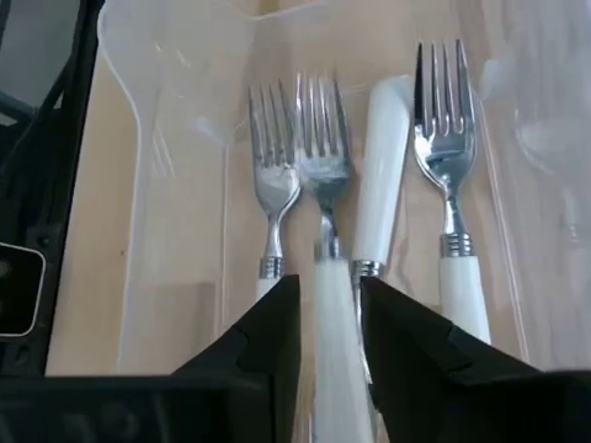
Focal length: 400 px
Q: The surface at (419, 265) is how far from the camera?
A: 0.157 m
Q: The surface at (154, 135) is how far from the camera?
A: 0.219 m
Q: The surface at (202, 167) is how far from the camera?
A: 0.203 m
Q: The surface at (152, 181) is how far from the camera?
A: 0.211 m
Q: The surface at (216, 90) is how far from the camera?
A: 0.213 m
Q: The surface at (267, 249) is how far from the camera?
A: 0.171 m
